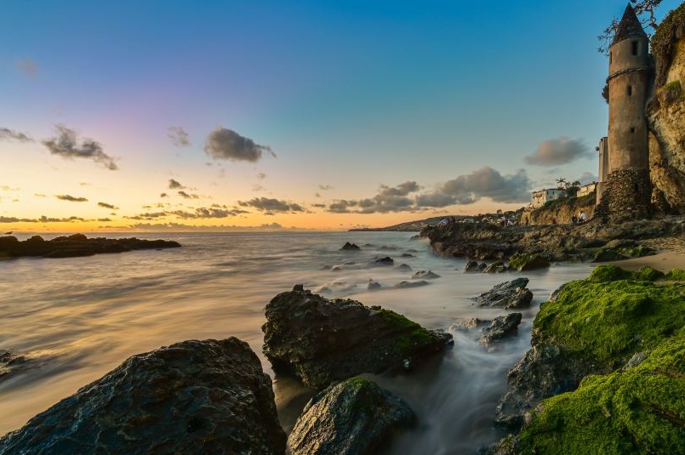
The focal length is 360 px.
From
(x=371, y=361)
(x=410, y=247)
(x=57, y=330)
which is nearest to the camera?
(x=371, y=361)

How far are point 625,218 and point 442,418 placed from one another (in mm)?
26199

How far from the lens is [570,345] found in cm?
372

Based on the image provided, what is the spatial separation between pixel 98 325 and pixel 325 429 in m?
10.1

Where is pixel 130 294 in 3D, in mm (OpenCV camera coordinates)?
(-9111, 3005, 16080)

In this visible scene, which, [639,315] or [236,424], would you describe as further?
[639,315]

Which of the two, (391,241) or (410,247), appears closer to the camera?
(410,247)

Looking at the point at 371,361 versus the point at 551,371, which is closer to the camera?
the point at 551,371

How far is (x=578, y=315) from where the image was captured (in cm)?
404

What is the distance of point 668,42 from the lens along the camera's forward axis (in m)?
19.9

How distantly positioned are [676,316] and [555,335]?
1142mm

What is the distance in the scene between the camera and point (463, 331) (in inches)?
252

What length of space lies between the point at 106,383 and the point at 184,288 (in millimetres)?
15429

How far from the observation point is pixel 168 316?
1118 centimetres

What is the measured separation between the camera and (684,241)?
13967 millimetres

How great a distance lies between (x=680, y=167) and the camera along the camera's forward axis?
2024cm

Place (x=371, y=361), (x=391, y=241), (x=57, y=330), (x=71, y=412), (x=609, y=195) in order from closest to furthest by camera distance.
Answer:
(x=71, y=412) → (x=371, y=361) → (x=57, y=330) → (x=609, y=195) → (x=391, y=241)

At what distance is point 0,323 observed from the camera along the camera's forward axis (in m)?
11.5

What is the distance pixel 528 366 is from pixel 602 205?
27.6m

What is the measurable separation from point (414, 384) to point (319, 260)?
24769 mm

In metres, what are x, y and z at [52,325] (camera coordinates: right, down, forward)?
(-8.31, 2.88, 10.79)

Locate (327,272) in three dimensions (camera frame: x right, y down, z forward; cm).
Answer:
(-82, 276, 2111)

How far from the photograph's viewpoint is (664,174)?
22365 mm
